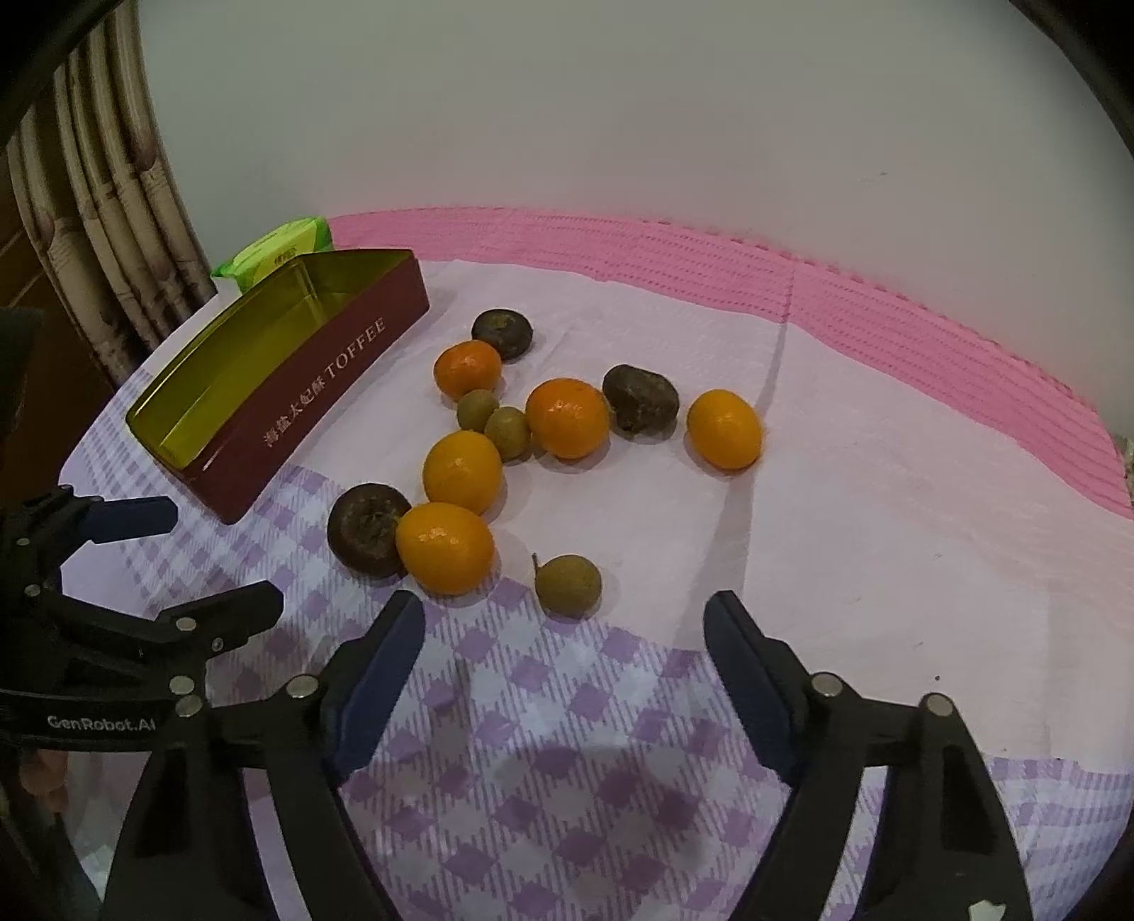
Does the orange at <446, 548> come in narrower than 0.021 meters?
No.
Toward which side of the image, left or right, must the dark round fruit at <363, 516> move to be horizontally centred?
Right.
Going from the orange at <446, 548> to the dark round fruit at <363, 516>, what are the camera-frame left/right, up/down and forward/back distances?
Left: 0.042 meters / up: 0.010 meters / forward: 0.015 meters.
